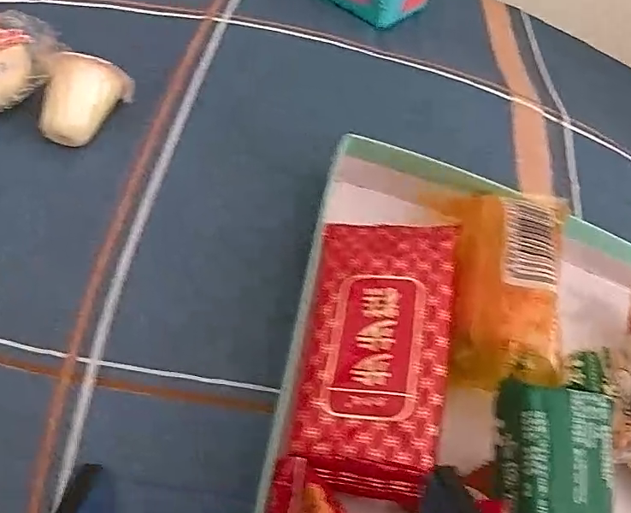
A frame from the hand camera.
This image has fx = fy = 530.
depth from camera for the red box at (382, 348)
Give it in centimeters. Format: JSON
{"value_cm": 19.5}
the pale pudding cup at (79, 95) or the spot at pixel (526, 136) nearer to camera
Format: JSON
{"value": "pale pudding cup at (79, 95)"}
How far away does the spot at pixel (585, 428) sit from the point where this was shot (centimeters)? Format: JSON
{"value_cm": 16.4}
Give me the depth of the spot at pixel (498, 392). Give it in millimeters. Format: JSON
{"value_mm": 183}
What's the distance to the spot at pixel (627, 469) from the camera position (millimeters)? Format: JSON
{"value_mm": 218}
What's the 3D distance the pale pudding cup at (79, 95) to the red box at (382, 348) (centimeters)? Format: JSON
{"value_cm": 18.0}
